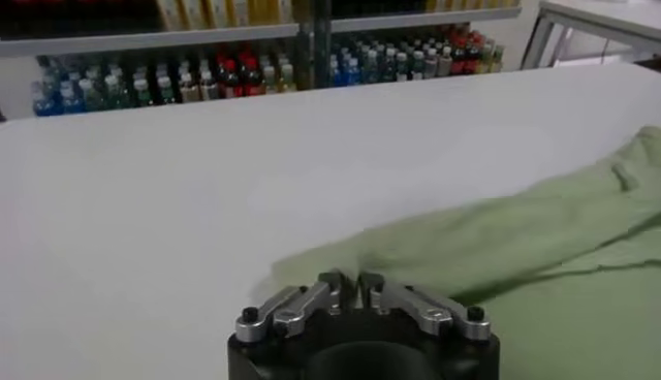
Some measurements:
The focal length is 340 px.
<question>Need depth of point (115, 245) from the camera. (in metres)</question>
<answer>0.317 metres</answer>
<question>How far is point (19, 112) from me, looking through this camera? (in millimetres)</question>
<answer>1256 millimetres</answer>
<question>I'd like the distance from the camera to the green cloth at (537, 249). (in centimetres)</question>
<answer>30.1 centimetres</answer>
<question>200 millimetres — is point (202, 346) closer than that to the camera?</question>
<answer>No</answer>
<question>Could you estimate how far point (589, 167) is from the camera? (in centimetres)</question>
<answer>42.8 centimetres</answer>
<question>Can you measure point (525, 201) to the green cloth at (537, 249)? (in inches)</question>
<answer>2.9 inches</answer>
